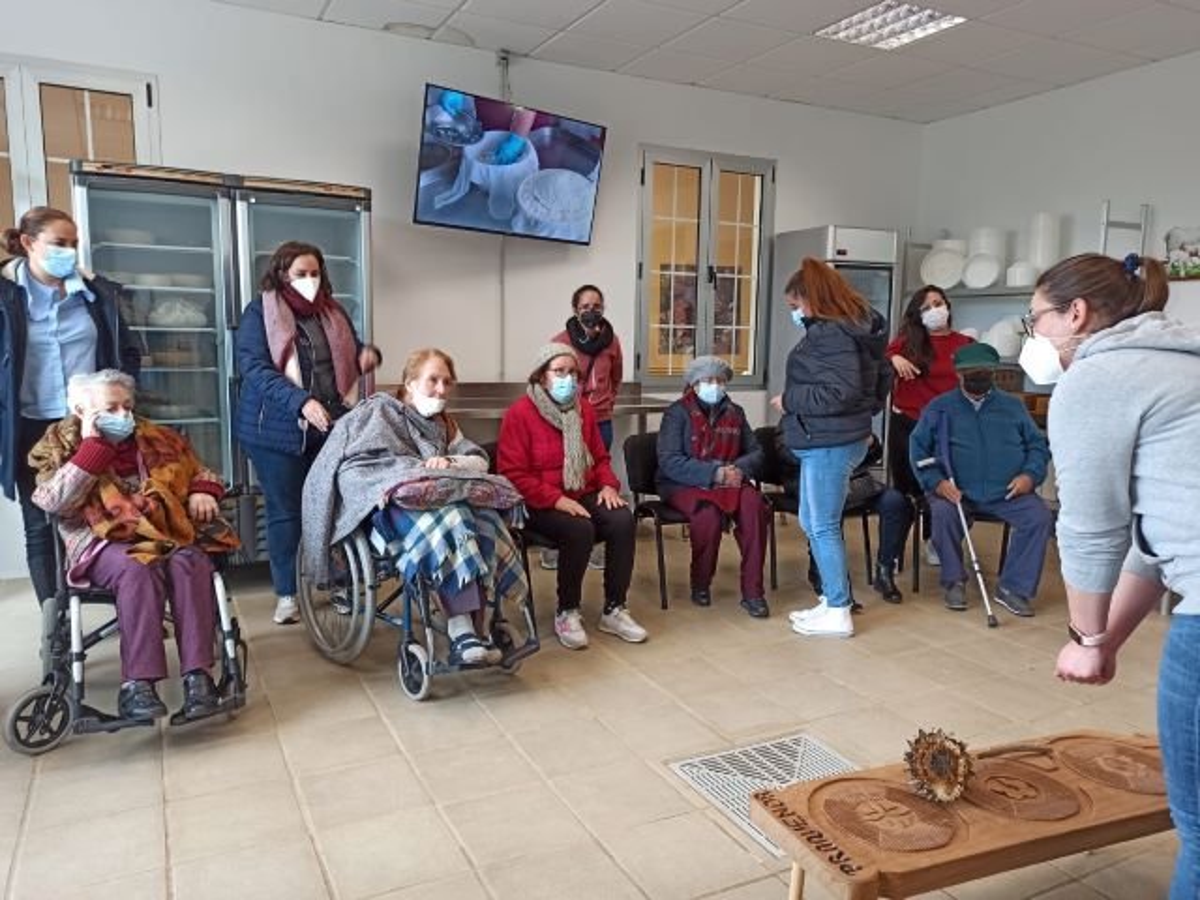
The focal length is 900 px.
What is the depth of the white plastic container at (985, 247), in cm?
586.3
